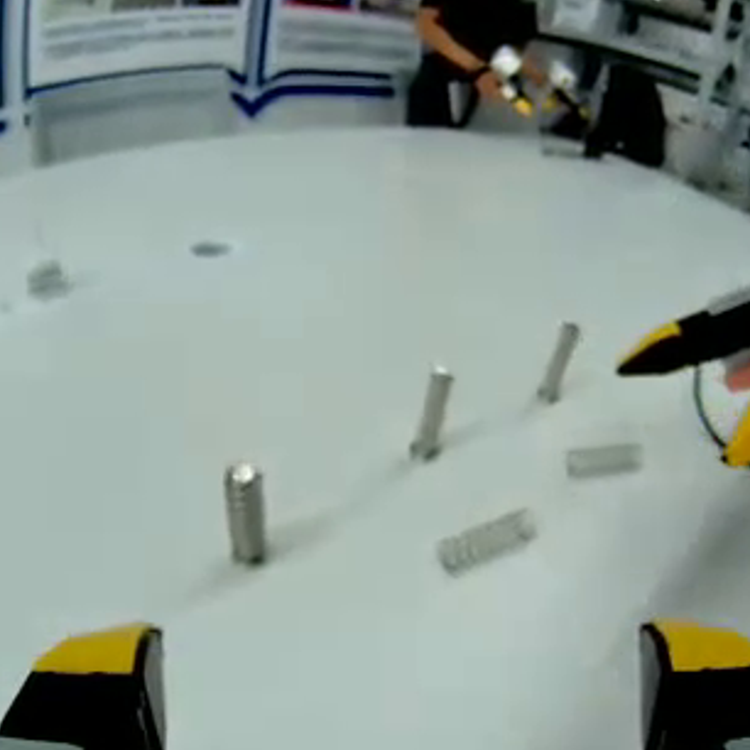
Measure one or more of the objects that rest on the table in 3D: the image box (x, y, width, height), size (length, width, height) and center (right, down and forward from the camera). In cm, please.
1. metal bolt: [223, 463, 44, 103]; [1.4, 1.3, 5.7]; [-5.4, 6.3, 21.0] cm

